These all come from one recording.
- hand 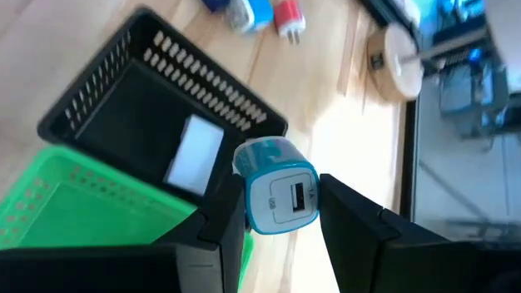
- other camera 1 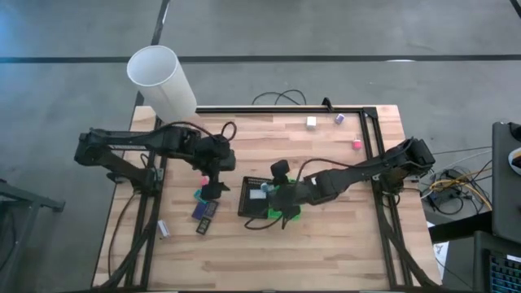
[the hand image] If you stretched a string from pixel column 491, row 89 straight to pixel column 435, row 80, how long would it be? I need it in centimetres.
52.8
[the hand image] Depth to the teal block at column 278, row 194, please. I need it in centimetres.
10.0
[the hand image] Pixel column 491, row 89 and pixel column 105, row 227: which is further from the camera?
pixel column 491, row 89
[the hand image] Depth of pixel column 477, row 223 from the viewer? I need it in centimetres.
260.8
